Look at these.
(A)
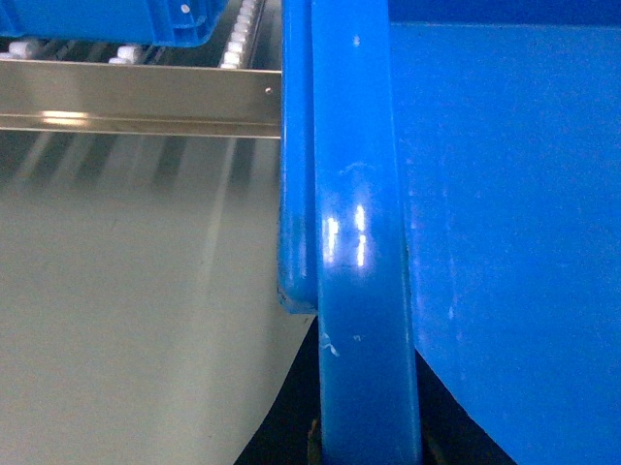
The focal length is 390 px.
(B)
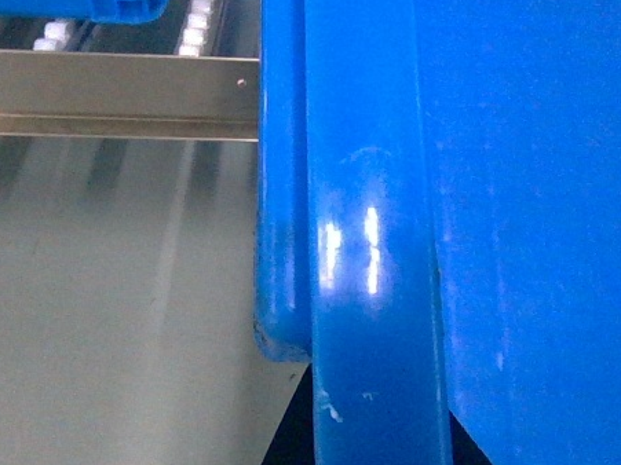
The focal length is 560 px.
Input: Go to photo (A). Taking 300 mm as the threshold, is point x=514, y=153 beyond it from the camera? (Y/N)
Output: N.
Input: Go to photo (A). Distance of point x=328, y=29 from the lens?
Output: About 76 mm.
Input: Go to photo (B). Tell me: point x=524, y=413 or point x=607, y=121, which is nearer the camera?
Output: Point x=524, y=413.
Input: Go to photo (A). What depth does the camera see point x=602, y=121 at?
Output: About 253 mm.
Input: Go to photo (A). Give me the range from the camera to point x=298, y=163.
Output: About 73 mm.
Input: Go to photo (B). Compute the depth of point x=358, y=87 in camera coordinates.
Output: About 73 mm.
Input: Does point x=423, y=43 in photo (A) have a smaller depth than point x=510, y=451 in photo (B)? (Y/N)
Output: N.
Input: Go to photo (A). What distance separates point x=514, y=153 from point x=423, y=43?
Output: About 96 mm.
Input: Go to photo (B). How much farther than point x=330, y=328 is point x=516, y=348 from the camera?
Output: About 149 mm.
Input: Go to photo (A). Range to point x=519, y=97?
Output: About 251 mm.
